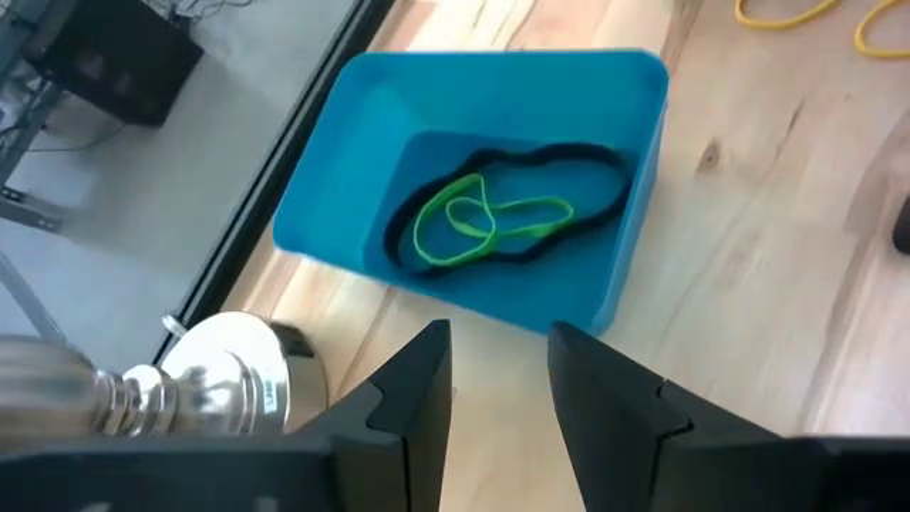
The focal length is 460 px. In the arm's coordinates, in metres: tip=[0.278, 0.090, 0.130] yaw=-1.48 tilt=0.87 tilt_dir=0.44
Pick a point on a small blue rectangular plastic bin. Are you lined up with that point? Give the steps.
Small blue rectangular plastic bin: at (421, 107)
Spot straight below the gripper: (585, 410)
Gap right in the picture ≈ -0.075 m
Gap up in the picture ≈ 0.186 m
Picture right, in the arm's axes = (cos(yaw), sin(yaw)) = (cos(-1.48), sin(-1.48)) = (0.091, -0.996)
Picture up, in the arm's axes = (-sin(yaw), cos(yaw)) = (0.996, 0.091)
Move = gap right × picture right + gap up × picture up = -0.075 × (0.091, -0.996) + 0.186 × (0.996, 0.091) = (0.178, 0.092) m
Goal = tip + move = (0.278, 0.090) + (0.178, 0.092) = (0.456, 0.182) m
Length of the move = √(0.178² + 0.092²) = 0.200 m
Lined up (within 0.02 m)? 0.200 ≥ 0.02, so no
